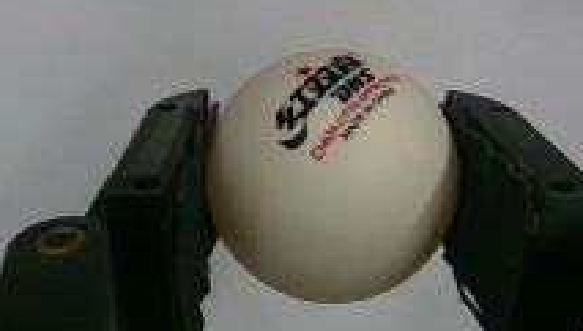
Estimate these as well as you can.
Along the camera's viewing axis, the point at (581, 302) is 3in out.
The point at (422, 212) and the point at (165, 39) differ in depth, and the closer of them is the point at (422, 212).
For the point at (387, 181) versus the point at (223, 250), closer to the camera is the point at (387, 181).
